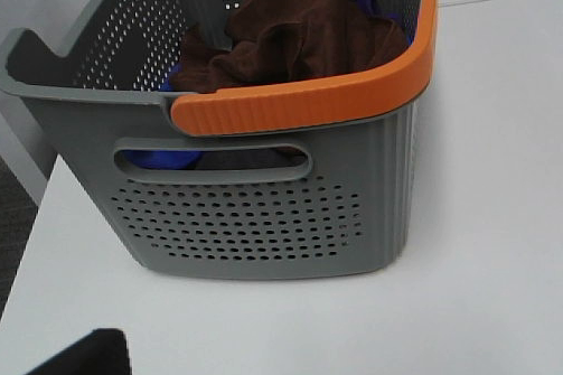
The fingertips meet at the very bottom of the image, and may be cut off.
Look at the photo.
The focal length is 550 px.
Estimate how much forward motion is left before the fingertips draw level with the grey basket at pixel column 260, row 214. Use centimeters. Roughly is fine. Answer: 24
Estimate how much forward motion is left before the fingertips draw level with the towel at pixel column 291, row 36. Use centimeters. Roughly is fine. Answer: 43
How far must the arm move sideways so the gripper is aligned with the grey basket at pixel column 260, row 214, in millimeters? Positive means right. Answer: -53
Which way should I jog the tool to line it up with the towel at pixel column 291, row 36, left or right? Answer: left
